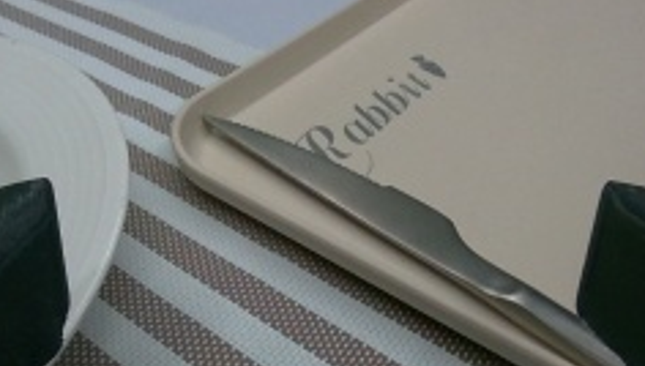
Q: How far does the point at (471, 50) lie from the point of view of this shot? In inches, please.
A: 11 inches
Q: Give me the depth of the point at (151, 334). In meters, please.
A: 0.16 meters
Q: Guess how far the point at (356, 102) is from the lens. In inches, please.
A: 10 inches
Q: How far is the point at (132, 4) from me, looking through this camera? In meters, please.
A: 0.32 meters
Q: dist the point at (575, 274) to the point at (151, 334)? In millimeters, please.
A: 124 millimeters
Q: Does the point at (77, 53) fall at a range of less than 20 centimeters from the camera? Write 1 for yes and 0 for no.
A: 0
